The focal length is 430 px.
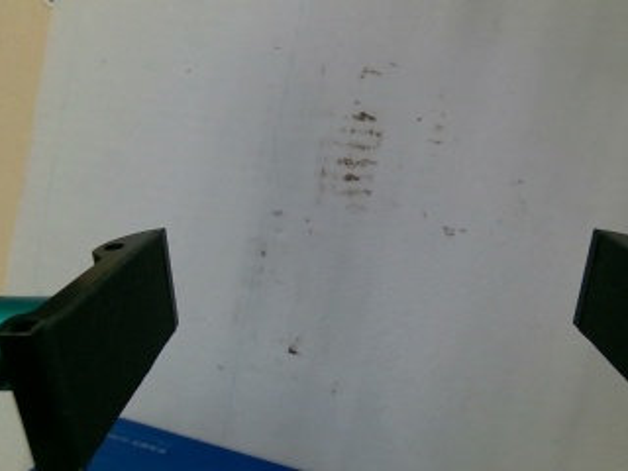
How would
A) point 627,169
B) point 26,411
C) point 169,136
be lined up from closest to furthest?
point 26,411 → point 627,169 → point 169,136

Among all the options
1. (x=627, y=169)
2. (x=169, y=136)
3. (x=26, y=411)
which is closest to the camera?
(x=26, y=411)

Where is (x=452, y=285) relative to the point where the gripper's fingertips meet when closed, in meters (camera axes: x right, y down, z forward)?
(0.083, 0.028, 0.188)

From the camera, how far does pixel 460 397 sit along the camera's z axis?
29.9 cm

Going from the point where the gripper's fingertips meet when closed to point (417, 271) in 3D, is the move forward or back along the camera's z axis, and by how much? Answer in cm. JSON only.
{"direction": "forward", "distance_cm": 19.2}

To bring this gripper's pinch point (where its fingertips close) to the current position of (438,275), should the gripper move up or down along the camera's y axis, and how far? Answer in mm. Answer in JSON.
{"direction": "down", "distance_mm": 21}

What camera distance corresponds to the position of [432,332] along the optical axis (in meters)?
0.303

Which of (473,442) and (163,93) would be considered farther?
(163,93)

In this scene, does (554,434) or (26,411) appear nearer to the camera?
(26,411)

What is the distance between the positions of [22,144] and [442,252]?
0.359 m

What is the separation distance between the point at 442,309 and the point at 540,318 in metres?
0.068

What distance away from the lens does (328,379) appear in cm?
31.5

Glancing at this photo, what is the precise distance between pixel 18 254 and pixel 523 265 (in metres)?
0.393

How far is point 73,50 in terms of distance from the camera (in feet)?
1.152

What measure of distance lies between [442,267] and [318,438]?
0.156 meters

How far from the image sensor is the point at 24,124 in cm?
37.4

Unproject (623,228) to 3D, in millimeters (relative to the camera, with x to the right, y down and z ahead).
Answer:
(214, -5, 281)

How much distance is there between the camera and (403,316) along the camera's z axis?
12.06 inches

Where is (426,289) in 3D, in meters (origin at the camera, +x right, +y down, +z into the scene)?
(0.082, 0.039, 0.304)

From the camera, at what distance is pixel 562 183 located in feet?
0.945

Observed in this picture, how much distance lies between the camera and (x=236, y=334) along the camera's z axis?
1.074 ft

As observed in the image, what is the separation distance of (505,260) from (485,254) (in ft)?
0.046

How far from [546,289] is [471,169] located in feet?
0.326

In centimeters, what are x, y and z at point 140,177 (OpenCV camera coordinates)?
(-13.5, -4.5, 34.1)

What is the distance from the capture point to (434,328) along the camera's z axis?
0.993ft

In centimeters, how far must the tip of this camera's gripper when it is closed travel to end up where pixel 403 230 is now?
20.0

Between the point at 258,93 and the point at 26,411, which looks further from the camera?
the point at 258,93
